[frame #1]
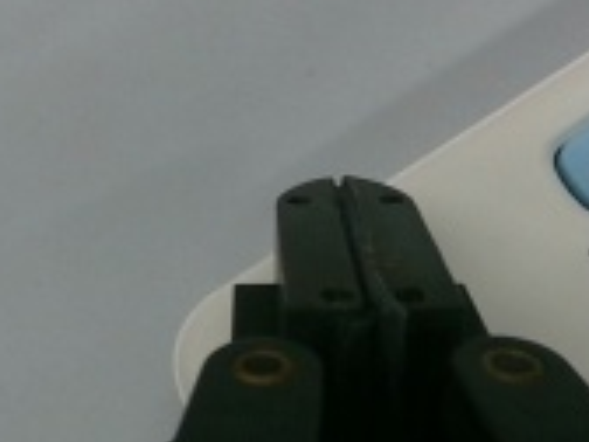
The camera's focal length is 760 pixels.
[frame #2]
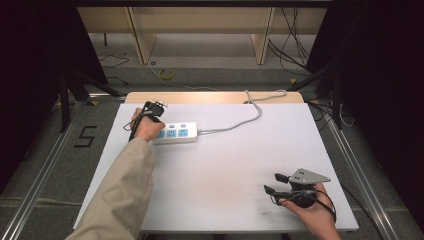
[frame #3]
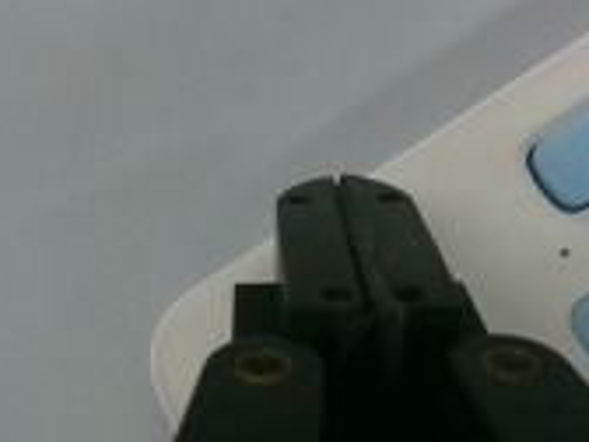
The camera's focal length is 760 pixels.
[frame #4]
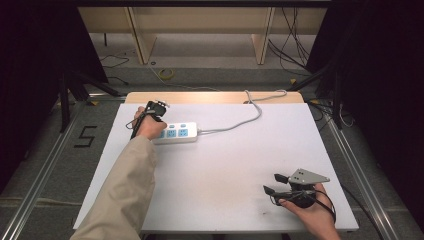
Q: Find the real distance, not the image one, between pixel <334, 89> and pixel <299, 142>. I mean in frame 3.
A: Approximately 1.2 centimetres
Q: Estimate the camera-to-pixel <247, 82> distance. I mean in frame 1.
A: Approximately 15.6 centimetres
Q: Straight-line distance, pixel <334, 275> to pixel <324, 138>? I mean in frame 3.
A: Approximately 6.9 centimetres
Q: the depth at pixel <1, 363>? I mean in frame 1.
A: Approximately 15.5 centimetres
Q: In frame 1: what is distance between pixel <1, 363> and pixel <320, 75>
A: Approximately 8.7 centimetres
